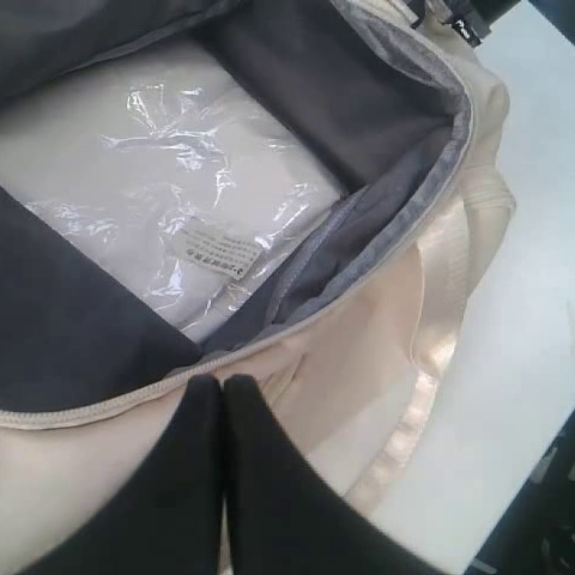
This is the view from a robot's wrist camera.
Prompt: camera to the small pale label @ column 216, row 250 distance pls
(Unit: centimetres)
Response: 33.5 cm

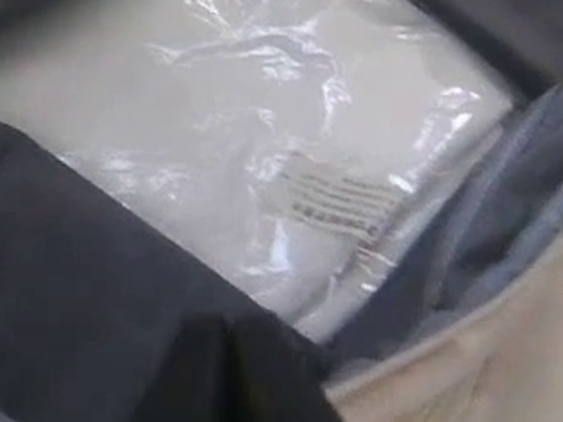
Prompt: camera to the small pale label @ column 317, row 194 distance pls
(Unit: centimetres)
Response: 34.1 cm

